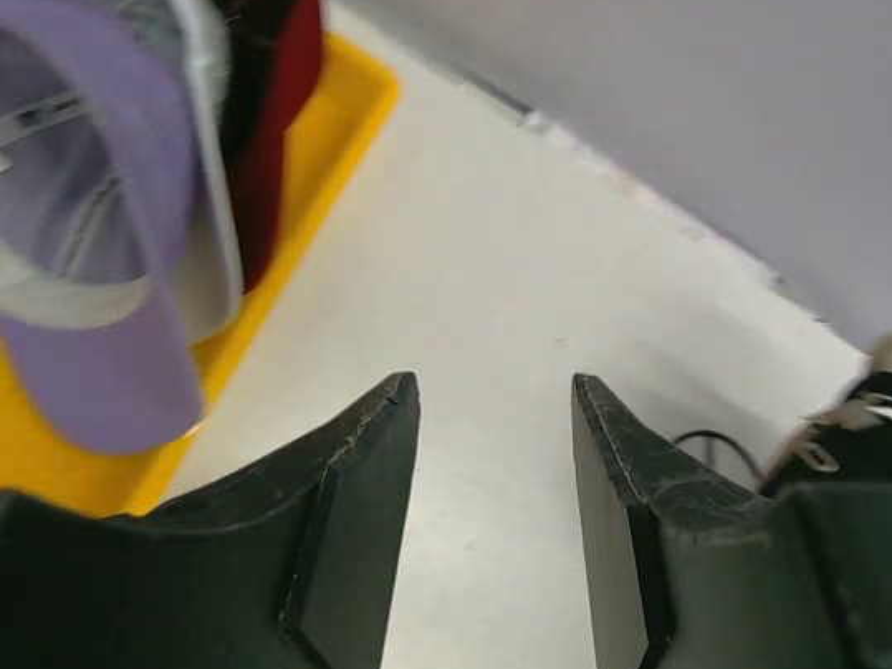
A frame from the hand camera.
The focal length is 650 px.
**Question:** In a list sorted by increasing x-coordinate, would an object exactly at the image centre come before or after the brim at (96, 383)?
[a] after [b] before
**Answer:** [a] after

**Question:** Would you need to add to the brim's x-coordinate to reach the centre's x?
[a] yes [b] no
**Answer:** [a] yes

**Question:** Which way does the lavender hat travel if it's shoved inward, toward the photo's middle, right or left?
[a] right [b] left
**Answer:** [a] right

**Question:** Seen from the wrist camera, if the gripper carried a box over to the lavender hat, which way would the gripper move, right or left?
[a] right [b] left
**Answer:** [b] left

